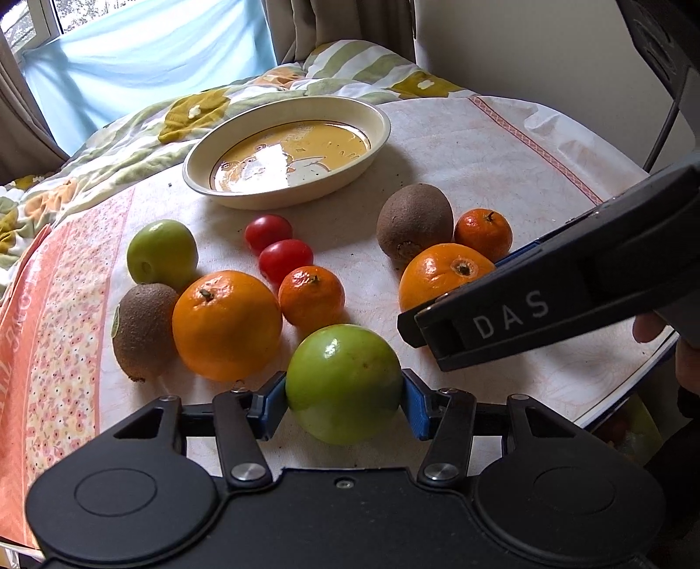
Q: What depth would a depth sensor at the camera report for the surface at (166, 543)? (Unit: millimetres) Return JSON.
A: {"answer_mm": 37}
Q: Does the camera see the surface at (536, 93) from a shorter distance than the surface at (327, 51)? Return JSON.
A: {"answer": true}
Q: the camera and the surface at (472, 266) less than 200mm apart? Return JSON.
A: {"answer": true}
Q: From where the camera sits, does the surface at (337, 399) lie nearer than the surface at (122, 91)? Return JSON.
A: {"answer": true}
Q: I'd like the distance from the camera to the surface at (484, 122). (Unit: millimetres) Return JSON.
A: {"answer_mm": 330}
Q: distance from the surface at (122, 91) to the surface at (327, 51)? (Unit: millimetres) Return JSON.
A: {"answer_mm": 965}
